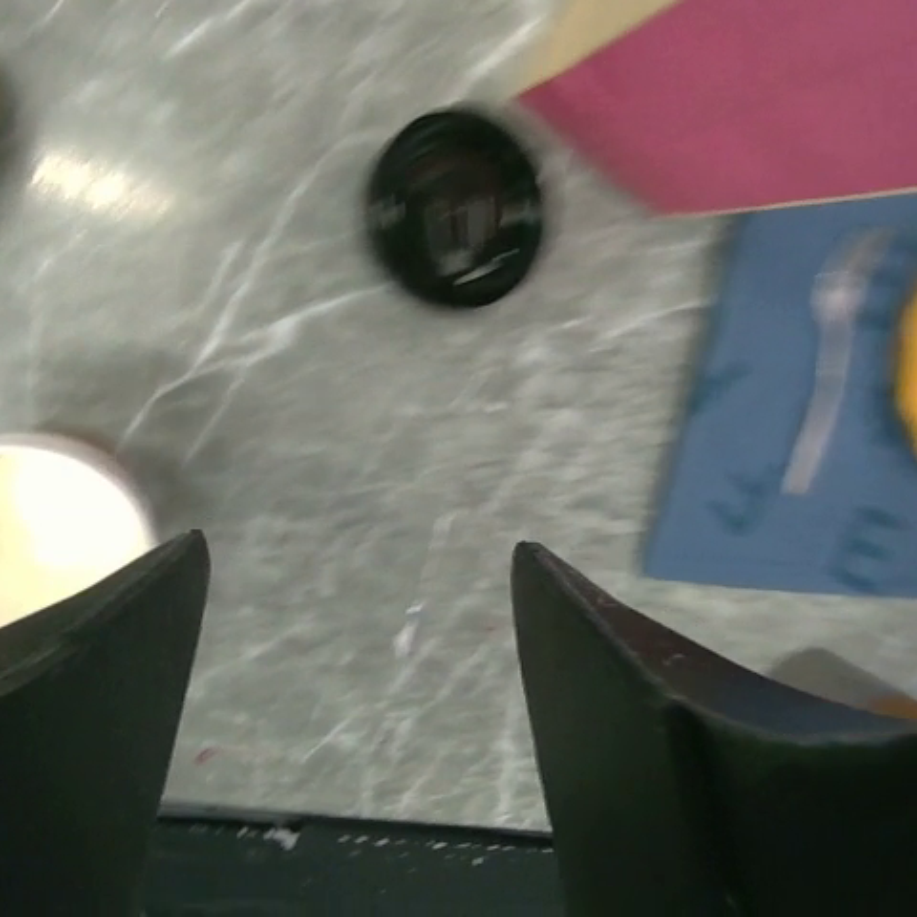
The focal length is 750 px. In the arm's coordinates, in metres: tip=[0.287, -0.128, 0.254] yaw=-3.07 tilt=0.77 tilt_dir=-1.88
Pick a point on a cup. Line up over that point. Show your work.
Cup: pixel (18, 520)
Going straight down, the gripper lands at: (216, 418)
Offset right in the image ≈ -0.090 m
Offset up in the image ≈ -0.042 m
Image right, in the arm's axes = (cos(yaw), sin(yaw)) = (cos(-3.07), sin(-3.07)) = (-0.997, -0.072)
Image up, in the arm's axes = (-sin(yaw), cos(yaw)) = (0.072, -0.997)
Move = offset right × image right + offset up × image up = -0.090 × (-0.997, -0.072) + (-0.042) × (0.072, -0.997) = (0.087, 0.048) m
Goal = tip + move = (0.287, -0.128) + (0.087, 0.048) = (0.374, -0.080) m
Length of the move = √(0.087² + 0.048²) = 0.099 m
Lined up before the move (within 0.02 m)? 0.099 ≥ 0.02, so no
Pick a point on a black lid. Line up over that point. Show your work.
Black lid: pixel (455, 199)
Going straight down, the gripper lands at: (216, 418)
Offset right in the image ≈ 0.114 m
Offset up in the image ≈ 0.106 m
Image right, in the arm's axes = (cos(yaw), sin(yaw)) = (cos(-3.07), sin(-3.07)) = (-0.997, -0.072)
Image up, in the arm's axes = (-sin(yaw), cos(yaw)) = (0.072, -0.997)
Move = offset right × image right + offset up × image up = 0.114 × (-0.997, -0.072) + 0.106 × (0.072, -0.997) = (-0.106, -0.114) m
Goal = tip + move = (0.287, -0.128) + (-0.106, -0.114) = (0.181, -0.242) m
Length of the move = √((-0.106)² + (-0.114)²) = 0.156 m
Lined up before the move (within 0.02 m)? 0.156 ≥ 0.02, so no
